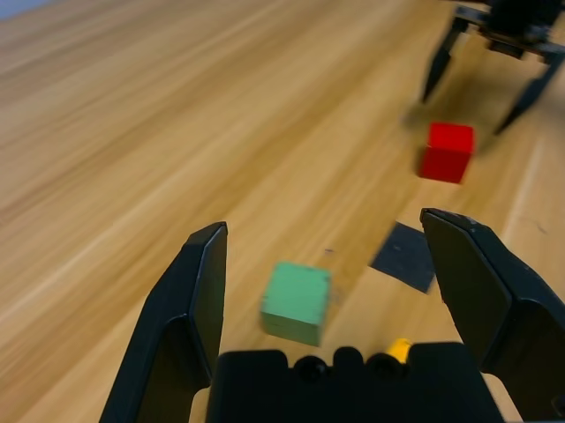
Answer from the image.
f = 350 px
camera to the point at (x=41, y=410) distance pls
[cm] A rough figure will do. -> 22
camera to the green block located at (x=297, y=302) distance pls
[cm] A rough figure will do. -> 23
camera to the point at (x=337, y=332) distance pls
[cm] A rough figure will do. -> 25
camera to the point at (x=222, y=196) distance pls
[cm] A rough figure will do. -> 34
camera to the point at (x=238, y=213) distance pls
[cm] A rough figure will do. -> 32
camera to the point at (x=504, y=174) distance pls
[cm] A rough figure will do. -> 34
